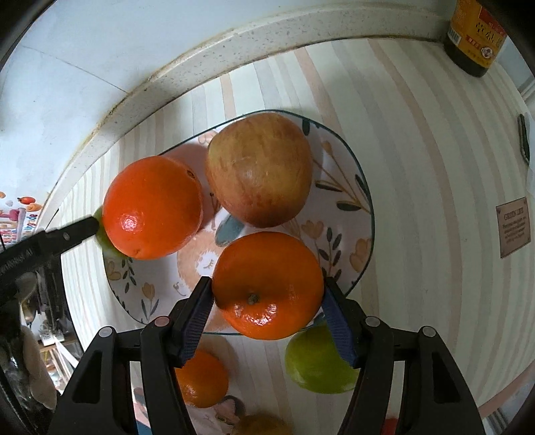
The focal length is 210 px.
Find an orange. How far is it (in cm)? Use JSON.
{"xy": [268, 284], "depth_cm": 9.1}
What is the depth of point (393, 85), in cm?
12.3
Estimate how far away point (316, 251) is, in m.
0.135
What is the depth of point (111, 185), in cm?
11.2
